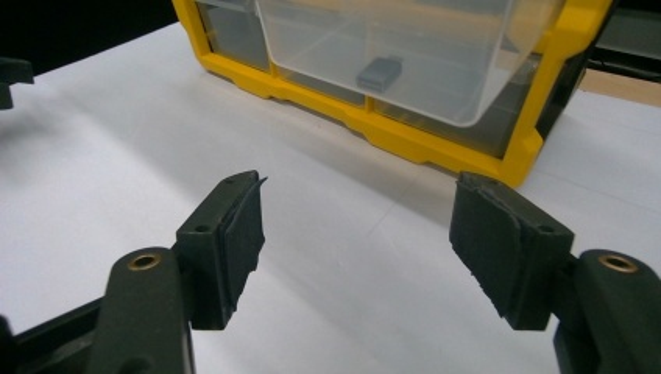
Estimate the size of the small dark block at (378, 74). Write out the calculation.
Physical size ≈ 1.8 cm
Endpoints: (366, 90), (391, 58)
Apparent size = √((391 − 366)² + (90 − 58)²) = 41 px
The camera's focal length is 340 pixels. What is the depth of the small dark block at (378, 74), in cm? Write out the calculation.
Distance from the camera = focal length × physical size / apparent size = 340 × 1.8 / 41 = 14.9 cm
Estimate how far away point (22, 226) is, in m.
0.268
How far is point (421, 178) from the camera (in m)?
0.278
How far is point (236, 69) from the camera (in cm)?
38.5
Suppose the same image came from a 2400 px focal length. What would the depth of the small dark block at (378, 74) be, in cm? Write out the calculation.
Distance from the camera = focal length × physical size / apparent size = 2400 × 1.8 / 41 = 105.4 cm
